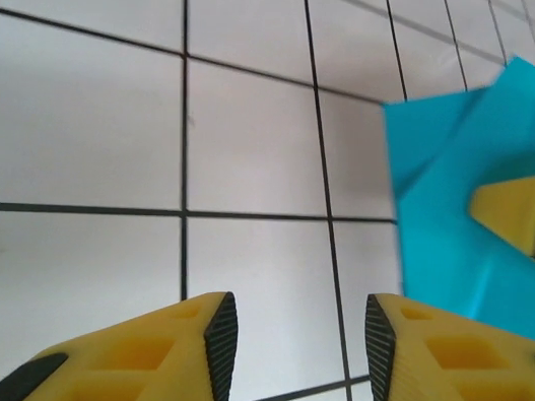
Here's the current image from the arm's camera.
Measured left/right from the fingertips, the folded paper @ (460, 173) sits 8.0 centimeters right.
The along-axis distance from the fingertips to the folded paper @ (460, 173) works out to 10.8 centimeters.
